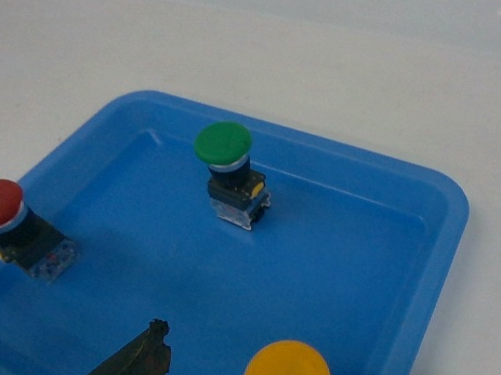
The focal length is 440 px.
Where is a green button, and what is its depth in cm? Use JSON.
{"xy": [222, 143], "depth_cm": 28.2}
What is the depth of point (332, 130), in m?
0.395
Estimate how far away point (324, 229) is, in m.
0.328
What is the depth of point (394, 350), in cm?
24.1
